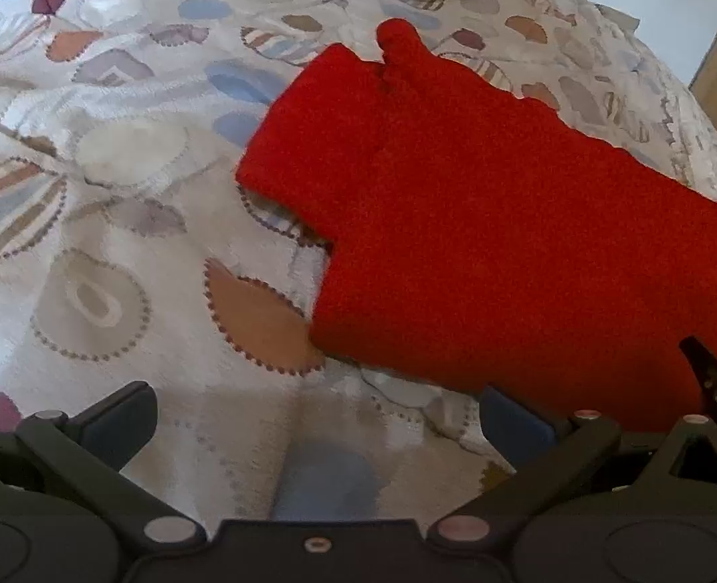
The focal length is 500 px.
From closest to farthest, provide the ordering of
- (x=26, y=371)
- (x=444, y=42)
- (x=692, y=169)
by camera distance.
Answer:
(x=26, y=371) < (x=444, y=42) < (x=692, y=169)

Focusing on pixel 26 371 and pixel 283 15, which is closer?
pixel 26 371

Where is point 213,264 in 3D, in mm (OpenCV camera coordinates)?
(-60, -11, 202)

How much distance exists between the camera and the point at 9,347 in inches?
5.99

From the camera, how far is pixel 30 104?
0.800 ft

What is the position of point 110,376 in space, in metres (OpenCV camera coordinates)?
(-0.087, 0.031, 0.159)

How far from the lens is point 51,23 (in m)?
0.32

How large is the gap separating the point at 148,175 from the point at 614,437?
0.24m

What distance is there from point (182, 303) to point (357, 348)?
7.2cm

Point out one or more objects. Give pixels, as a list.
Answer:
- red garment [500,245]

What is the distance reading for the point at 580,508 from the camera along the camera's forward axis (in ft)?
0.22

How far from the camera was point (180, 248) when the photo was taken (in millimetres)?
199

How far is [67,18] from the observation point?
32.9cm

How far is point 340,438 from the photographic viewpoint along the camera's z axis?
19.5cm

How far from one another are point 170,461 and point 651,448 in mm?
139

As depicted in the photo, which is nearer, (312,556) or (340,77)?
(312,556)

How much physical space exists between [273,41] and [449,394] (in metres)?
0.30

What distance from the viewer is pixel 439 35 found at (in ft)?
1.55
